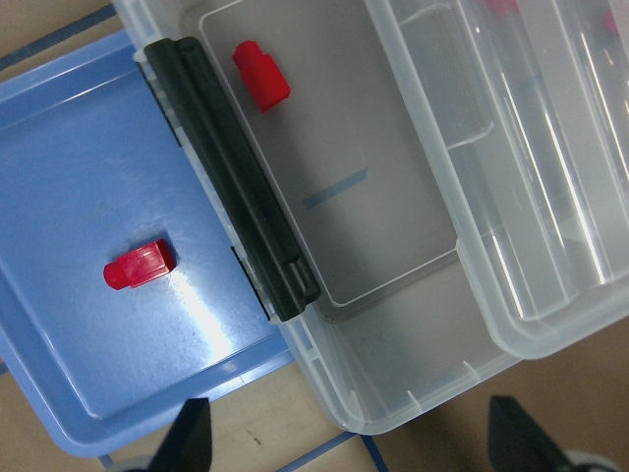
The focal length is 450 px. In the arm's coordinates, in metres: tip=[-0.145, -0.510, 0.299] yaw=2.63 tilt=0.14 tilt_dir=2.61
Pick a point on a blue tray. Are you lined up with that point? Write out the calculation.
Blue tray: at (99, 181)
Going straight down, the gripper lands at: (309, 308)
Error right in the image ~ -0.173 m
Error up in the image ~ 0.083 m
Image right, in the arm's axes = (cos(yaw), sin(yaw)) = (cos(2.63), sin(2.63)) = (-0.872, 0.490)
Image up, in the arm's axes = (-sin(yaw), cos(yaw)) = (-0.490, -0.872)
Move = error right * image right + error up * image up = -0.173 * (-0.872, 0.490) + 0.083 * (-0.490, -0.872) = (0.110, -0.157) m
Goal = tip + move = (-0.145, -0.510) + (0.110, -0.157) = (-0.035, -0.667) m
Length of the move = sqrt(0.110**2 + (-0.157)**2) = 0.192 m
Lined up (within 0.02 m)? 0.192 >= 0.02, so no
